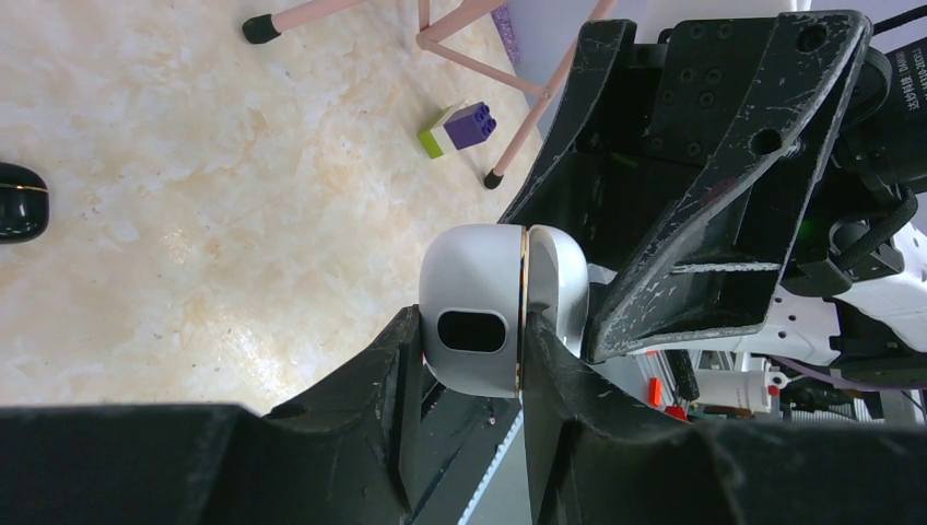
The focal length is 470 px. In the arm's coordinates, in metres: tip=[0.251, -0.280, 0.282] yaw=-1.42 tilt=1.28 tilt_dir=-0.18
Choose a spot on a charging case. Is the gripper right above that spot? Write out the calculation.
Charging case: pixel (503, 270)
Where the gripper would land: (471, 323)
Offset right in the picture ≈ -0.016 m (as if seen from straight overhead; perspective puts the point's pixel right of the landing spot)
Offset up in the picture ≈ 0.009 m
Picture right, in the arm's axes = (cos(yaw), sin(yaw)) = (cos(-1.42), sin(-1.42)) = (0.150, -0.989)
Picture up, in the arm's axes = (-sin(yaw), cos(yaw)) = (0.989, 0.150)
Move = offset right · picture right + offset up · picture up = -0.016 · (0.150, -0.989) + 0.009 · (0.989, 0.150) = (0.007, 0.017) m
Goal = tip + move = (0.251, -0.280) + (0.007, 0.017) = (0.258, -0.263) m
Distance to move = √(0.007² + 0.017²) = 0.018 m
Lined up (within 0.02 m)? 0.018 < 0.02, so yes
